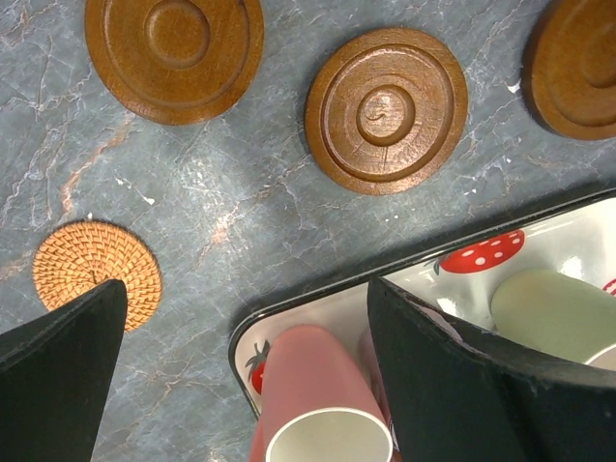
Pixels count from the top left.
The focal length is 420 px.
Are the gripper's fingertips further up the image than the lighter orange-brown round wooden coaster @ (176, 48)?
No
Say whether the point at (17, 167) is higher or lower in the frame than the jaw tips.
Higher
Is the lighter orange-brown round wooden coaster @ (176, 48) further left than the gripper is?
Yes
